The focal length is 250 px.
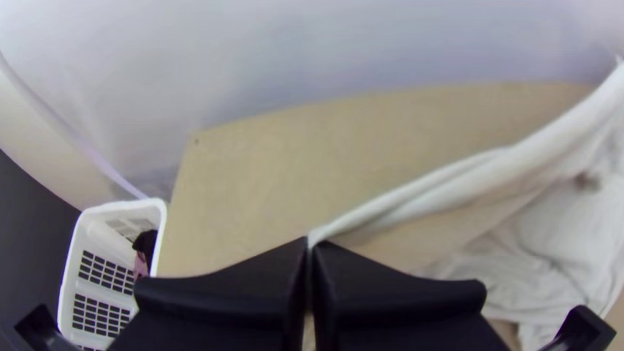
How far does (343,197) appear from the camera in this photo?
0.952 feet

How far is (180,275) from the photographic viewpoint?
0.289 m

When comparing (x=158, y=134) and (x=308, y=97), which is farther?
(x=158, y=134)

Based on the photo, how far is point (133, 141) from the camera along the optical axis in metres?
0.509

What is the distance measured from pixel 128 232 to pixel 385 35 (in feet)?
2.295

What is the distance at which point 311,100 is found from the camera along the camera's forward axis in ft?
1.469

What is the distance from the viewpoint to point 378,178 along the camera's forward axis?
0.292 m

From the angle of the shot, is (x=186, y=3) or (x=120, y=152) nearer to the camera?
(x=186, y=3)

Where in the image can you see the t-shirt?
(501, 170)

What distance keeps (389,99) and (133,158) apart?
2.105 ft

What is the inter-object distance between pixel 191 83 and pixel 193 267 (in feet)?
1.030

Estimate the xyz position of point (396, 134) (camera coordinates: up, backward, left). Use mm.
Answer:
(55, -318, -112)

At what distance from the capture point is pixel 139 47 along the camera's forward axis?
31.3 cm

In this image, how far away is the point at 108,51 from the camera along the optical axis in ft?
0.984

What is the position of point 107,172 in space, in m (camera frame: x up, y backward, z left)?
(0.009, -0.598, 0.641)

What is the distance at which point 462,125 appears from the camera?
0.971ft

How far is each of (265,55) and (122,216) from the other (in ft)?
1.470

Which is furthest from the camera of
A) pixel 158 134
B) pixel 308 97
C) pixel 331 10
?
pixel 158 134
